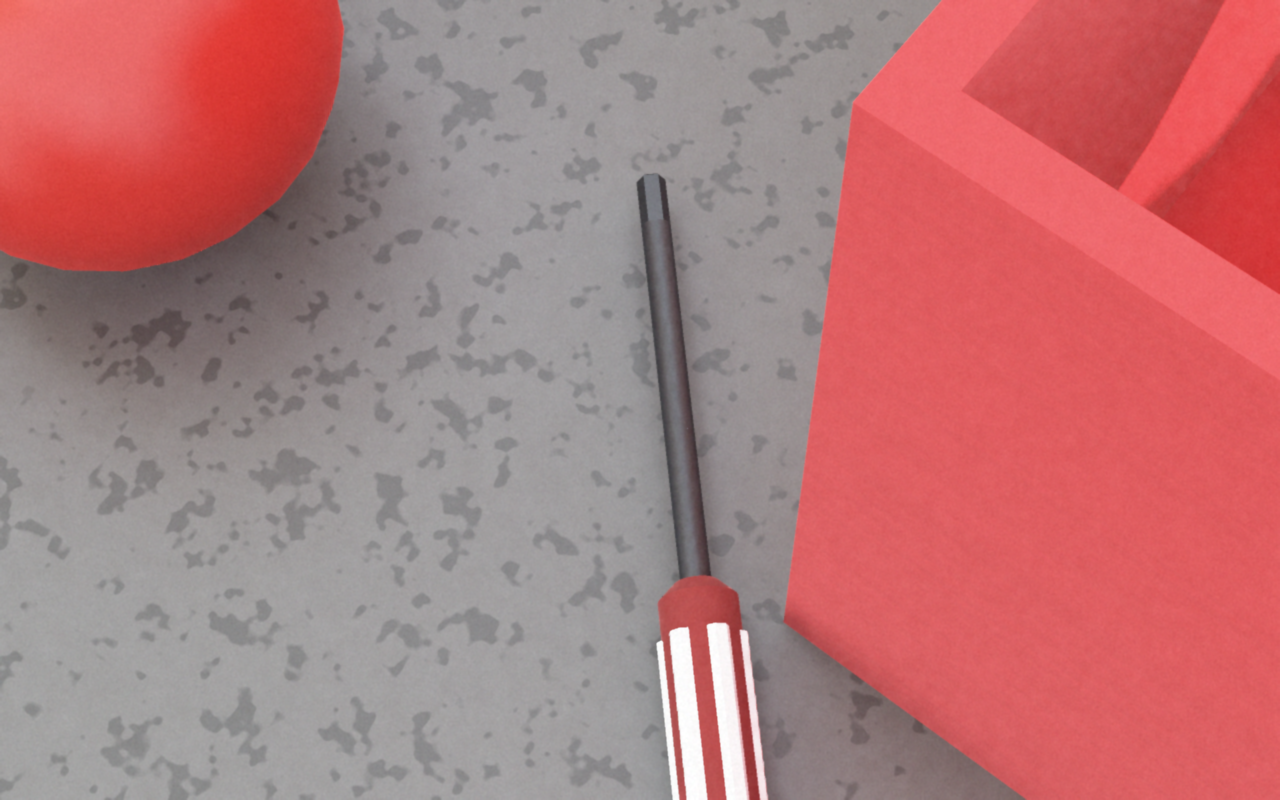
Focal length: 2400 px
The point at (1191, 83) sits 38.5 centimeters from the camera.
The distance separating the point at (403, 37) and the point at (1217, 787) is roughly 21.9 centimeters.
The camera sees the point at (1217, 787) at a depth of 34.4 centimeters.
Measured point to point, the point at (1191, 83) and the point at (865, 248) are 12.0 centimeters apart.
